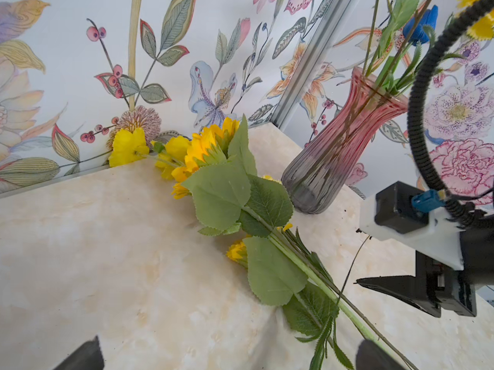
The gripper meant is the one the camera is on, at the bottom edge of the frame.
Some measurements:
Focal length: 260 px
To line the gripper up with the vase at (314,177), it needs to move fourteen centimetres to the right.
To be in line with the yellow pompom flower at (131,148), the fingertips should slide fourteen centimetres to the left.
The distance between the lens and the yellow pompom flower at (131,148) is thirty-seven centimetres.
